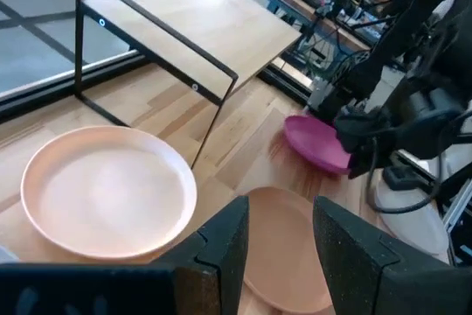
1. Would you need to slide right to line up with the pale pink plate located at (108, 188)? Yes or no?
no
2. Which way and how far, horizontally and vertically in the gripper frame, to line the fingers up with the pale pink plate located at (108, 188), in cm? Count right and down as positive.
[-19.5, 9.6]
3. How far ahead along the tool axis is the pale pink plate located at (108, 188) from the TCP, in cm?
21.6
